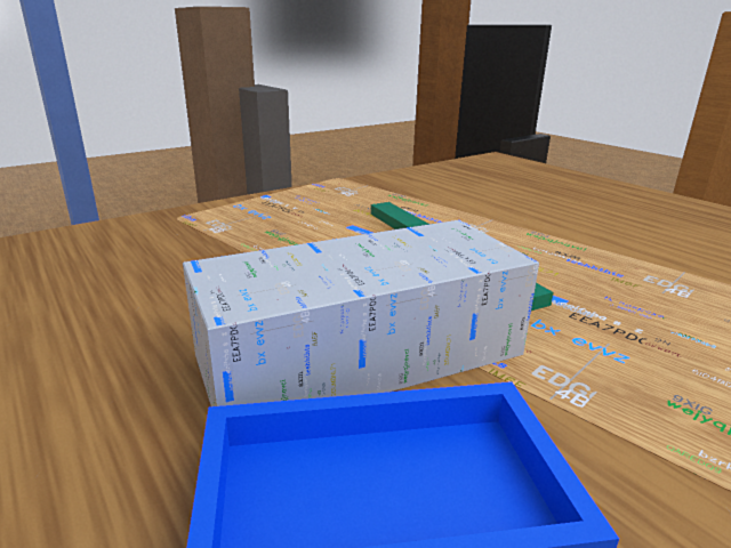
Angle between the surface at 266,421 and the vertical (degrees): 0
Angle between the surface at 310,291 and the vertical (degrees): 90
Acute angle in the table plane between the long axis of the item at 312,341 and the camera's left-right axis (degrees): 25
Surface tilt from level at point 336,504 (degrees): 0
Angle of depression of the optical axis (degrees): 25
